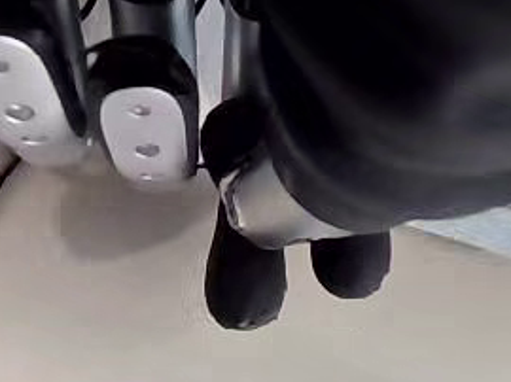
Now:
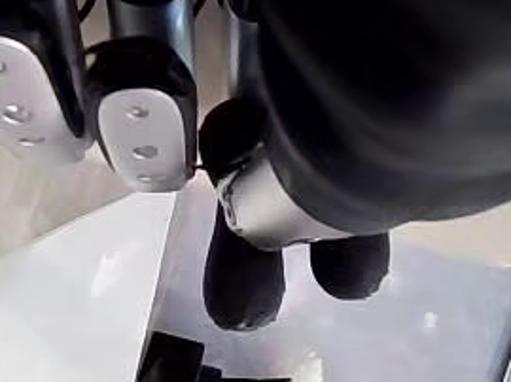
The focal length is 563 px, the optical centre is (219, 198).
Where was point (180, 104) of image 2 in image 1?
on the gripper
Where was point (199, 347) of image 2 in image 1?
out of view
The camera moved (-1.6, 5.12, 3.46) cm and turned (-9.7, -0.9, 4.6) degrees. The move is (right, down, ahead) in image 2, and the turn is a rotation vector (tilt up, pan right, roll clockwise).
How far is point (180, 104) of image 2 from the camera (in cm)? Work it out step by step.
In image 1: it moves with the camera, so can't triangulate
Estimated depth ~ 9.8 cm
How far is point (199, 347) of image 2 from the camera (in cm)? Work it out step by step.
In image 1: out of view, so can't triangulate
Estimated depth ~ 46.6 cm
